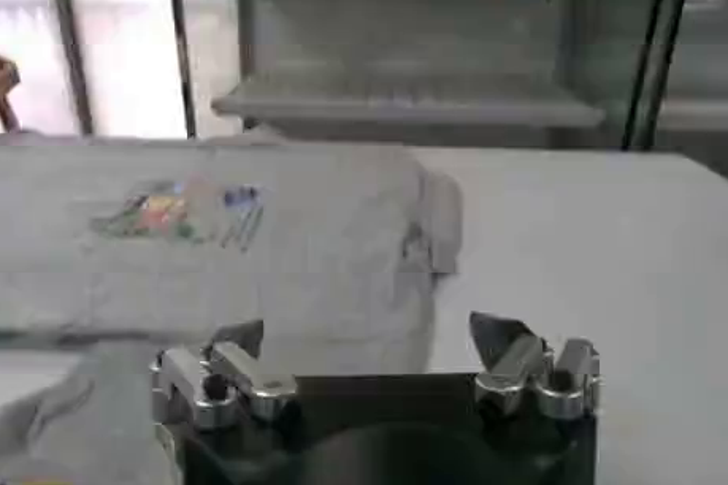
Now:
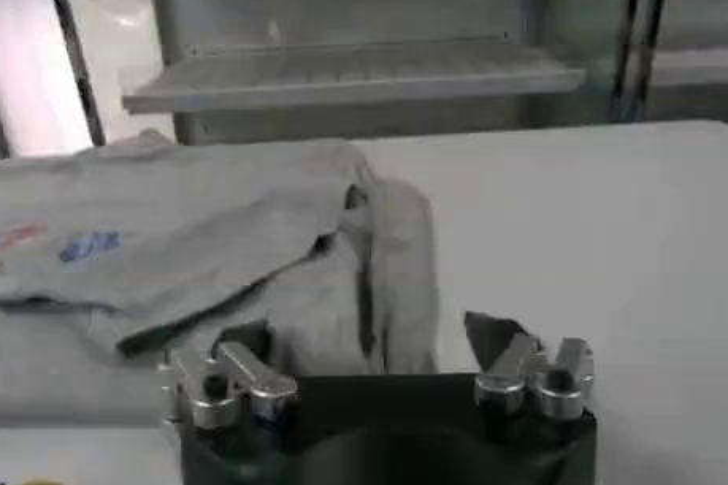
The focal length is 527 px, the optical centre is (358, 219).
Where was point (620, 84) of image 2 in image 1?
[631, 124]
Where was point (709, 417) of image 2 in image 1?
[603, 300]
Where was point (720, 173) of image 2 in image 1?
[669, 190]
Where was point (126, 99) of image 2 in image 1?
[214, 102]
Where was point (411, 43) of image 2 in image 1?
[456, 74]
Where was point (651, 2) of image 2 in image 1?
[661, 58]
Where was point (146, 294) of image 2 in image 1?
[286, 223]
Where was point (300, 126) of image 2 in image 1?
[352, 137]
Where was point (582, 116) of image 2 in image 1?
[600, 149]
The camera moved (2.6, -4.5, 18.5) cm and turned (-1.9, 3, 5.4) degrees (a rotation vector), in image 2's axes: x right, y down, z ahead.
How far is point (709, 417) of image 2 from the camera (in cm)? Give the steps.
Same point in image 1: (603, 300)
Lens distortion: small
With the camera's turn undone = (603, 300) rotated by (1.9, -3, -5.4) degrees = (575, 259)
Parallax in y = 259 − 417 = -158 px
Pixels from centre = 259 − 219 = 40 px
Depth = (focal length × move down − pixels from centre × move ahead) ÷ parallax = (527 × (-4.5) − 40 × 18.5) ÷ (-158) = (-2371.5 − 740) ÷ (-158) = -3111.5 ÷ (-158) = 19.7 cm
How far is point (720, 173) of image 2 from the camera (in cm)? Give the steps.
Same point in image 1: (669, 190)
Lens distortion: small
With the camera's turn undone = (669, 190) rotated by (1.9, -3, -5.4) degrees = (629, 146)
Parallax in x = 629 − 720 = -91 px
Pixels from centre = 629 − 358 = 271 px
Depth = (focal length × move right − pixels from centre × move ahead) ÷ parallax = (527 × 2.6 − 271 × 18.5) ÷ (-91) = (1370.2 − 5013.5) ÷ (-91) = -3643.3 ÷ (-91) = 40.0 cm
